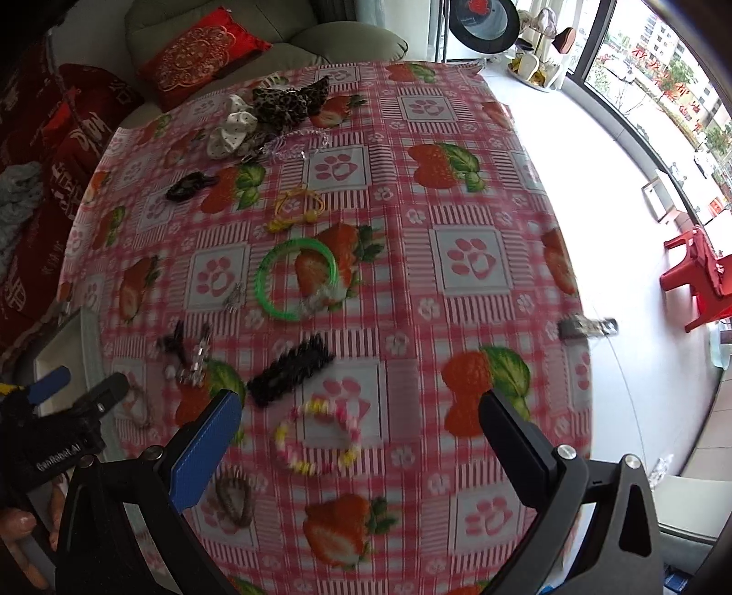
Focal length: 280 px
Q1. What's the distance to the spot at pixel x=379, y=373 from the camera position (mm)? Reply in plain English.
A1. The z-distance from the camera to the spot at pixel x=379, y=373 is 225 mm.

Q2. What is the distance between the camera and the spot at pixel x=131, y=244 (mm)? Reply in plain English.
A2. Relative to the camera, the spot at pixel x=131, y=244 sits at a depth of 287 mm.

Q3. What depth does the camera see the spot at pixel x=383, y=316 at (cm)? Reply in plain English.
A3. The range from the camera to the spot at pixel x=383, y=316 is 23.7 cm.

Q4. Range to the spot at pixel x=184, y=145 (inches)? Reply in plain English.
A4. The range from the camera to the spot at pixel x=184, y=145 is 13.1 in.

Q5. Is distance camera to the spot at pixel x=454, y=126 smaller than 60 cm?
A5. yes

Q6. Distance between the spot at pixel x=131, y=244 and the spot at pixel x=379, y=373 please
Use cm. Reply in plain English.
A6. The Euclidean distance from the spot at pixel x=131, y=244 to the spot at pixel x=379, y=373 measures 36.5 cm.

